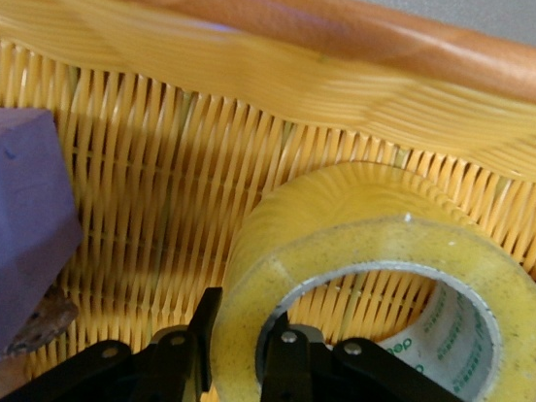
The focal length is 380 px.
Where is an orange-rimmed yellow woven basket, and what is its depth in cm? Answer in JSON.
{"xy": [248, 23], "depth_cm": 8.0}
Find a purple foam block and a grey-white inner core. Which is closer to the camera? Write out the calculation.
Purple foam block: at (11, 227), depth ~ 11.8 cm
Grey-white inner core: at (383, 296), depth ~ 17.6 cm
Compare the depths: 11.8 < 17.6
Answer: purple foam block
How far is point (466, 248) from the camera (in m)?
0.103
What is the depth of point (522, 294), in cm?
10.5
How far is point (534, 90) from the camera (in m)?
0.085
